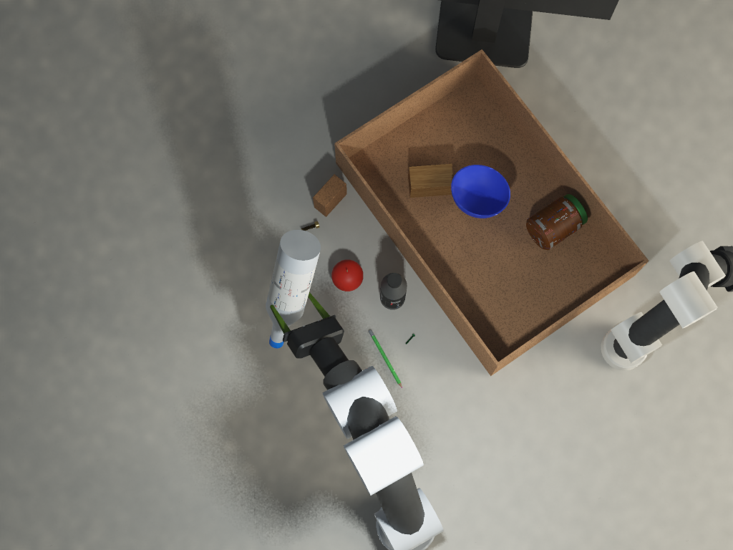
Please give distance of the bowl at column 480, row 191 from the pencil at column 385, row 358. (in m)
0.43m.

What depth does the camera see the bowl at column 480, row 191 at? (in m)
2.38m.

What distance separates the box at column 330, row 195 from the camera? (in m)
2.34m.

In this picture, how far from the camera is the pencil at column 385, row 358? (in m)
2.30m.

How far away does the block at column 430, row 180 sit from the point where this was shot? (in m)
2.35m.

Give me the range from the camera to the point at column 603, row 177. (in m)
2.42m.

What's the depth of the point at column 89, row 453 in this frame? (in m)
2.26m.

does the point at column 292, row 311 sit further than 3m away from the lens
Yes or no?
No.

